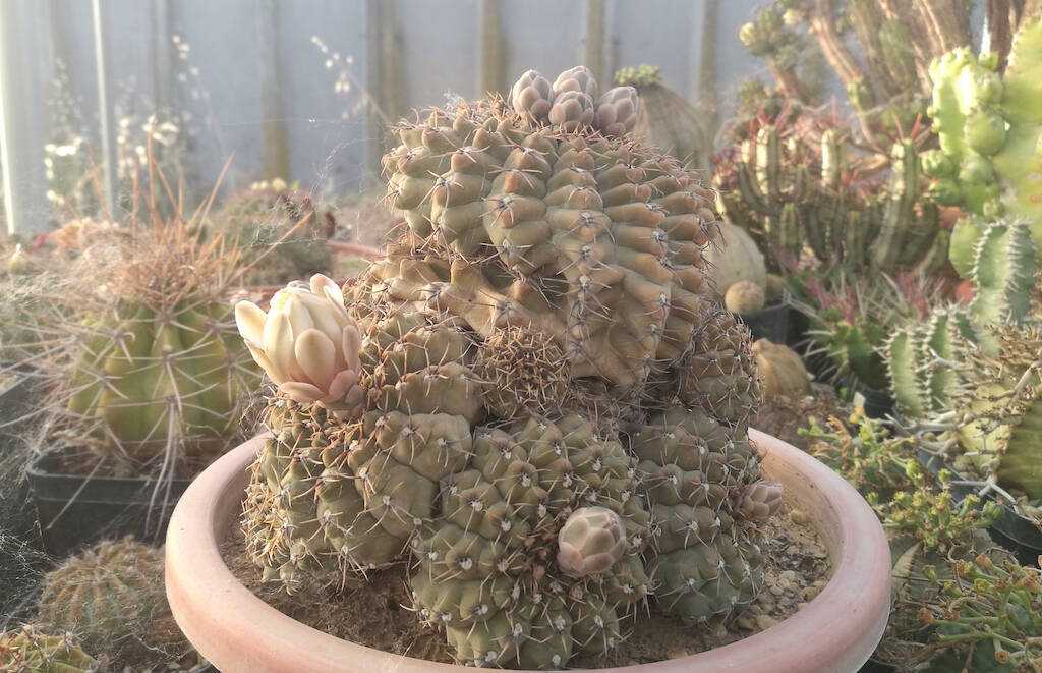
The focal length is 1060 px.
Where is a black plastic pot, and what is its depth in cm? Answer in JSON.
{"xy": [98, 506], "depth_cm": 62.6}
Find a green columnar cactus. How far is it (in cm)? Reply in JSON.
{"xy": [154, 348], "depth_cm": 63.0}
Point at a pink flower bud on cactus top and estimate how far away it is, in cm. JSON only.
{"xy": [307, 344], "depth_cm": 39.2}
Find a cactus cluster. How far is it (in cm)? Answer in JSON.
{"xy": [828, 201], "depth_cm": 108.0}
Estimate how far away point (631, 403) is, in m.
0.461
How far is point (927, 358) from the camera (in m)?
0.727
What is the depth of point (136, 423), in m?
0.631
